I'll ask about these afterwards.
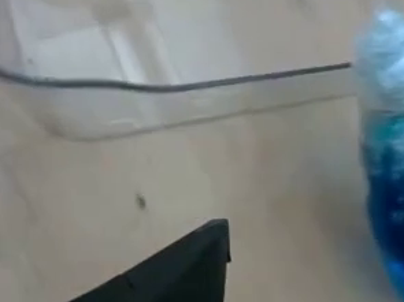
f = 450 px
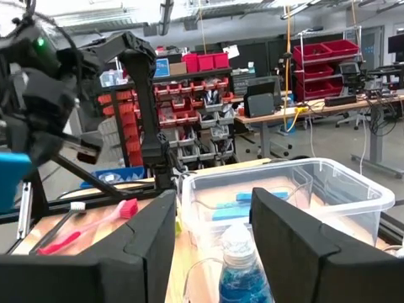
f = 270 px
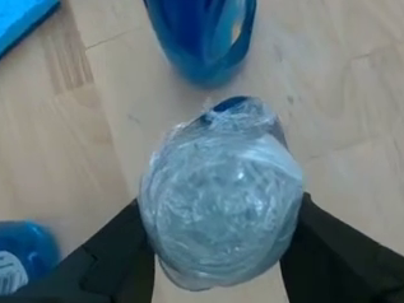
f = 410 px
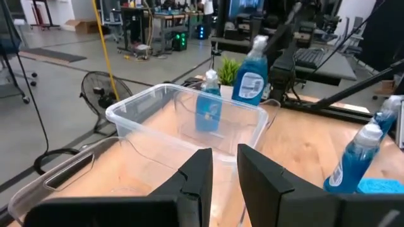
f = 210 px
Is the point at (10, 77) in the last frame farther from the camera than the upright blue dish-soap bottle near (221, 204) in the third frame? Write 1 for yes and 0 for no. 1
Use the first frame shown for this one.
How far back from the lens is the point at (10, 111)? 23.4 cm
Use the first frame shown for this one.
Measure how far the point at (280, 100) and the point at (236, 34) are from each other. 4.7 cm
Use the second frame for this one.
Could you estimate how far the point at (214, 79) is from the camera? 236.9 cm
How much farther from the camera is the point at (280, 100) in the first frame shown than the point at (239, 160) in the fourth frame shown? 16.4 cm
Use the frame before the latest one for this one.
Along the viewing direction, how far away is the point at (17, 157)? 24.9 cm
